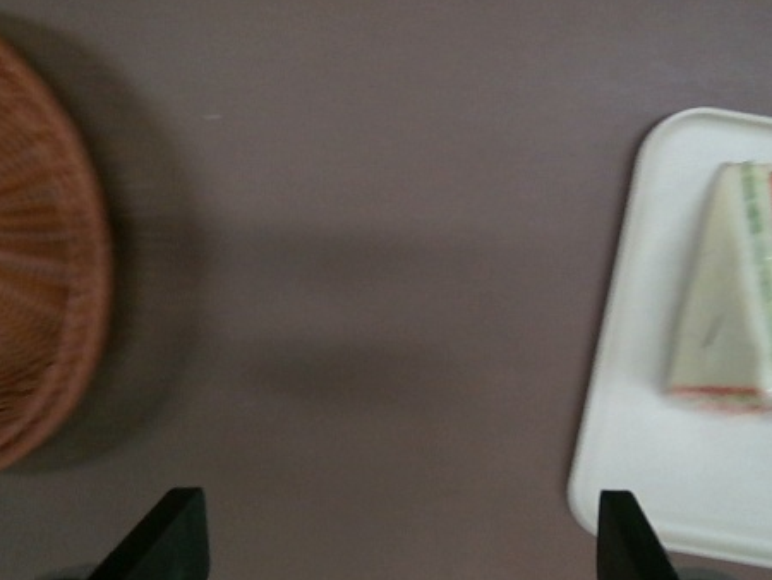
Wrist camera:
Distance between end-effector fingertips and the round brown wicker basket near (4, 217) in cm? Roughly is fine.
Answer: 36 centimetres
